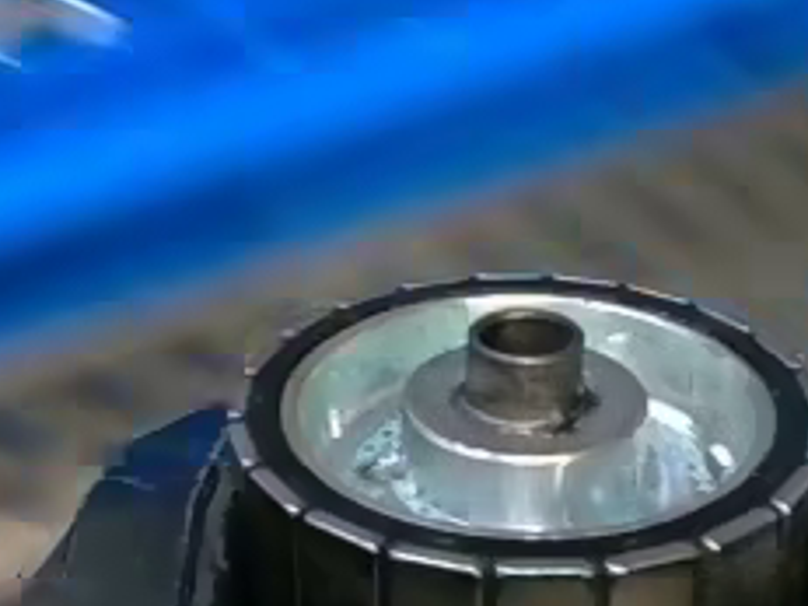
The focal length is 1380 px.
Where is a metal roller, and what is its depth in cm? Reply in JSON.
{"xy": [533, 492], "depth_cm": 7.7}
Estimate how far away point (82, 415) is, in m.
0.19
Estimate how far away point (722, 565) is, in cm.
7.2
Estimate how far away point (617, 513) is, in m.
0.08
